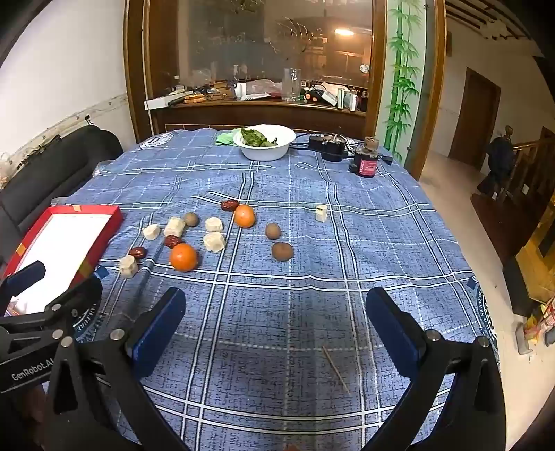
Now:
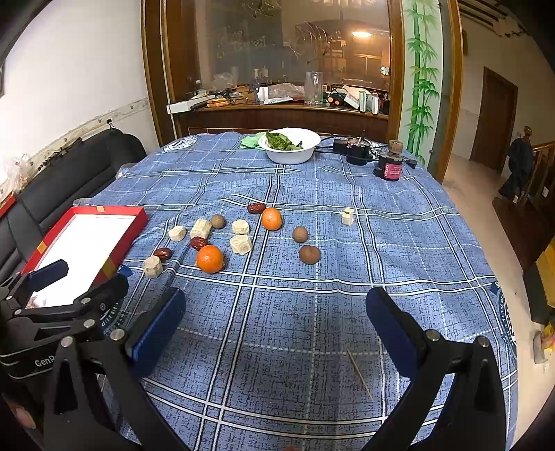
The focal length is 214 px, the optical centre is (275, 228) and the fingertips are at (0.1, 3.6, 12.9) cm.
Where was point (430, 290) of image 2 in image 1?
[406, 285]
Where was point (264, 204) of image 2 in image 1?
[238, 201]
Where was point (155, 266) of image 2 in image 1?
[131, 266]
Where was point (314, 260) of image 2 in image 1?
[286, 256]
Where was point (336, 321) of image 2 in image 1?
[310, 318]
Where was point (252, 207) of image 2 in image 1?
[225, 204]
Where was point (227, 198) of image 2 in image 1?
[201, 195]
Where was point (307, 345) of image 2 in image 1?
[282, 342]
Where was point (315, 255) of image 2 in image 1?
[287, 252]
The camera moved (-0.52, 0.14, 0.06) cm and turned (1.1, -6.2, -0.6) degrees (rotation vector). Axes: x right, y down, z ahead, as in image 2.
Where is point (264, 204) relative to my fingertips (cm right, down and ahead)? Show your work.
Same point in image 1: (238, 201)
Lens distortion: small
Without the rotation = (238, 201) rotated by (-1.1, 6.2, 0.6) degrees = (262, 205)
Parallax in x = 262 − 264 = -2 px, too small to triangulate
Depth ≈ 32.2 cm
Right of the camera ≈ -1.5 cm
Down from the camera ≈ -3.7 cm
Offset = (right, down, depth) − fingertips = (-1.5, -3.7, 32.2) − (0.1, 3.6, 12.9) = (-1.6, -7.3, 19.3) cm
Between the fingers? no
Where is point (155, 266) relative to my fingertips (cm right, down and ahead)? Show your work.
Same point in image 1: (131, 266)
Lens distortion: too large to triangulate
Depth ≈ 23.0 cm
Right of the camera ≈ -14.6 cm
Down from the camera ≈ 4.7 cm
Offset = (right, down, depth) − fingertips = (-14.6, 4.7, 23.0) − (0.1, 3.6, 12.9) = (-14.7, 1.1, 10.1) cm
Between the fingers? no
